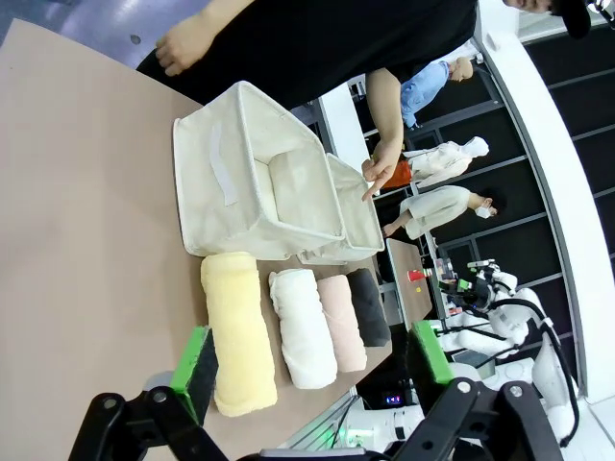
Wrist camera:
Operator: Tell me the distance between the camera and pixel [535, 149].
[A] 2.1 meters
[B] 3.6 meters
Robot: [B]
Operator: Tell me the distance between the camera and pixel [307, 315].
[A] 0.8 meters
[B] 0.6 meters
Robot: [B]
Operator: Tell me the distance between the camera and pixel [479, 82].
[A] 2.8 meters
[B] 4.2 meters
[C] 1.9 meters
Robot: [B]
Operator: Tell me the distance between the camera and pixel [516, 219].
[A] 1.9 meters
[B] 3.9 meters
[C] 7.8 meters
Robot: [B]
